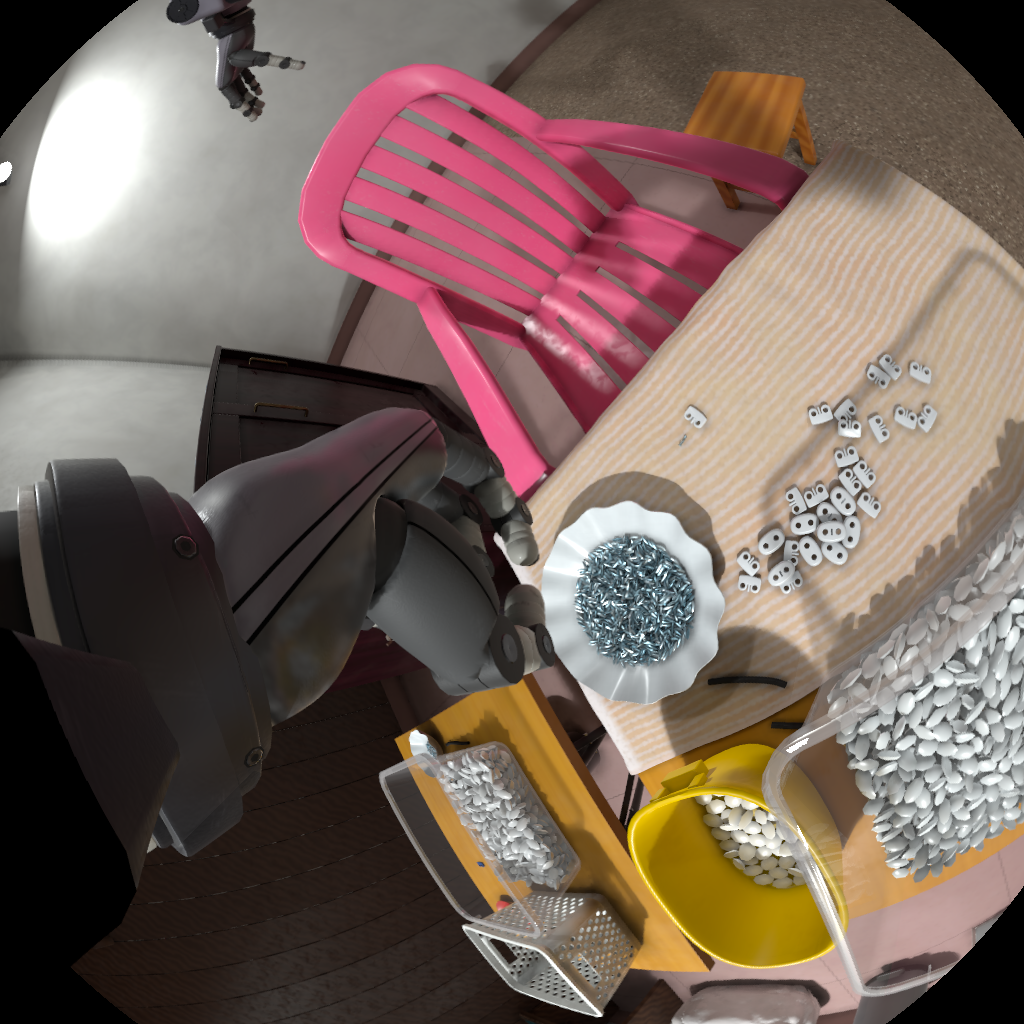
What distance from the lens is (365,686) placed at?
153.8 centimetres

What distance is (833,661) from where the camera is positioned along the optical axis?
0.624 ft

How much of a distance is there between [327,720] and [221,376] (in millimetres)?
1363

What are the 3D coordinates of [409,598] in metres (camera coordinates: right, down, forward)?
(-0.021, 0.018, 0.076)

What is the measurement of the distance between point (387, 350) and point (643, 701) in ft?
6.270

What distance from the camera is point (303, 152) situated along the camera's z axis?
1.062 metres

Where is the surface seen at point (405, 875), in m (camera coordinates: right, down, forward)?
(-0.428, 1.460, 0.997)

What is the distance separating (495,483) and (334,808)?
1640mm

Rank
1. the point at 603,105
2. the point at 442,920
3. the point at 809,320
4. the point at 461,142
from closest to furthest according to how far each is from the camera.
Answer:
the point at 809,320 < the point at 603,105 < the point at 442,920 < the point at 461,142

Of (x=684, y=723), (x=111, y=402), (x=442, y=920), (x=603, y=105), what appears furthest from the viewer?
(x=111, y=402)

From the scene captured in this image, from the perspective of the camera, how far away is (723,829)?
0.217 meters

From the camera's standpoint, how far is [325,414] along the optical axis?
31.56 inches

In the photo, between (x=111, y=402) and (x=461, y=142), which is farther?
(x=461, y=142)

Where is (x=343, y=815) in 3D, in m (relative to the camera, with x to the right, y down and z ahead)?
(-0.664, 1.197, 1.069)

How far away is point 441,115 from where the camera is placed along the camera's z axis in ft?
1.142

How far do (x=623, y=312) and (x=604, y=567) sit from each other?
48.3 cm

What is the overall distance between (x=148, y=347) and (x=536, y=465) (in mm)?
2466

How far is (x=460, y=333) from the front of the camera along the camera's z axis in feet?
1.700

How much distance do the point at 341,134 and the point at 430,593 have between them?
66.5 centimetres

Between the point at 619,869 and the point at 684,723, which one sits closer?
the point at 684,723

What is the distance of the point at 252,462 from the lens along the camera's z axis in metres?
0.060

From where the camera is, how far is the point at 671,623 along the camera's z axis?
0.284 meters

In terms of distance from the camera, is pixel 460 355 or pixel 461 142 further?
pixel 461 142
